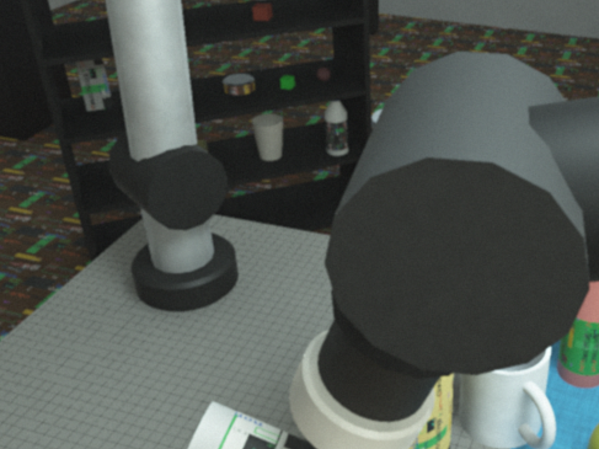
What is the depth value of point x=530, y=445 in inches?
22.8 in.

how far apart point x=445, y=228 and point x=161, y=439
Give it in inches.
18.1 in.

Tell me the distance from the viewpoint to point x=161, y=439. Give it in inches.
25.6 in.

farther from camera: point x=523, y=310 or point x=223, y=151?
Point x=223, y=151.

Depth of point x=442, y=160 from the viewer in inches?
9.7 in.

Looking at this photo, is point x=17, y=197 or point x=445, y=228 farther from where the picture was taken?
Point x=17, y=197.

